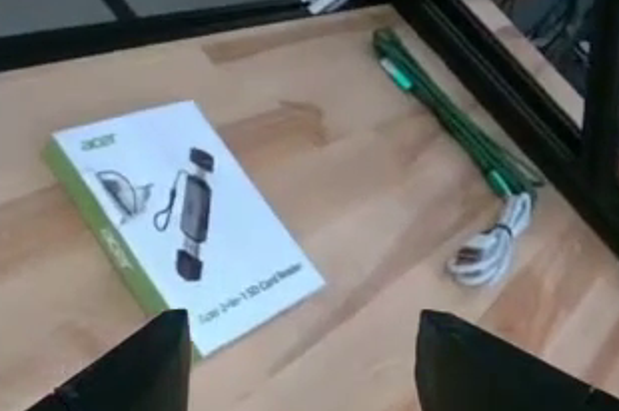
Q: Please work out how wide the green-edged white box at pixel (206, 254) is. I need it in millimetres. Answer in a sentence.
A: The green-edged white box at pixel (206, 254) is approximately 114mm in width.
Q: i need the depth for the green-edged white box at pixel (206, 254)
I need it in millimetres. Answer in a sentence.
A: As far as I can tell, the green-edged white box at pixel (206, 254) is 281mm from the camera.
